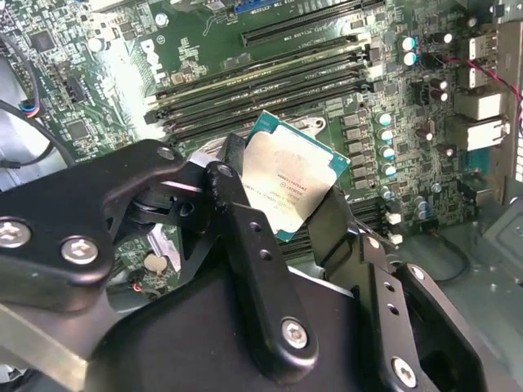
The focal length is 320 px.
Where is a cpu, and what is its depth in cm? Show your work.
Position in the image: (291, 175)
Endpoints: (245, 145), (318, 203)
Size in the image = sqrt((318 - 245)**2 + (203 - 145)**2) = 93 px
Real size ~ 4.3 cm
Distance from the camera = focal length * real size / size in the image = 320 * 4.3 / 93 = 14.8 cm
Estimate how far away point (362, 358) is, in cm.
7.2
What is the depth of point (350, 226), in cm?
12.6
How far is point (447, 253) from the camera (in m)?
0.256
